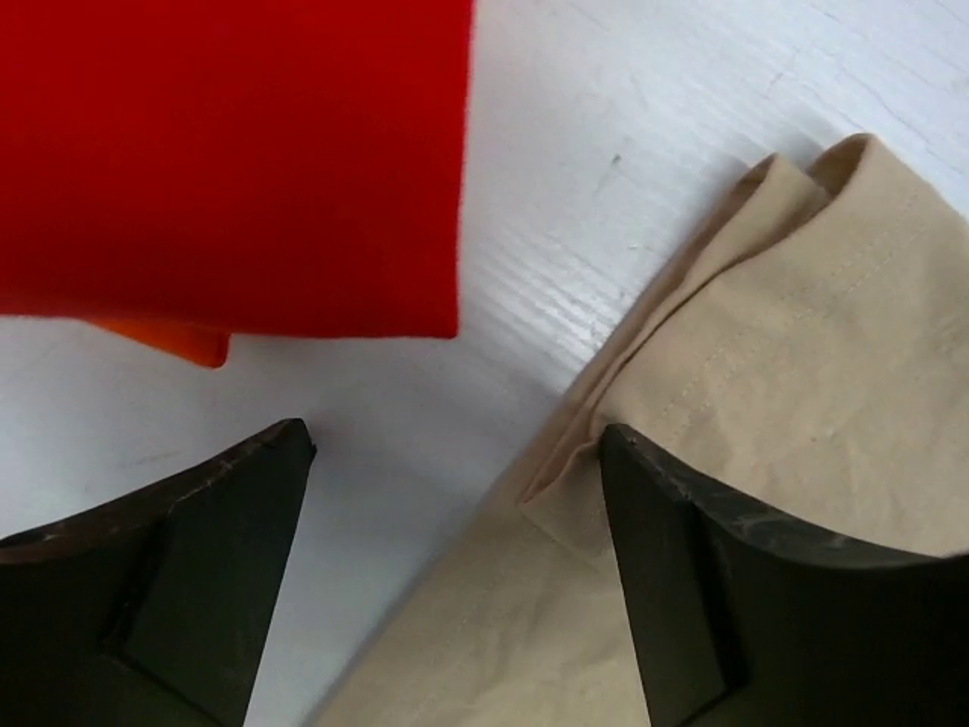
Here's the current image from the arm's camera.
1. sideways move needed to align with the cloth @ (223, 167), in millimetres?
left: 33 millimetres
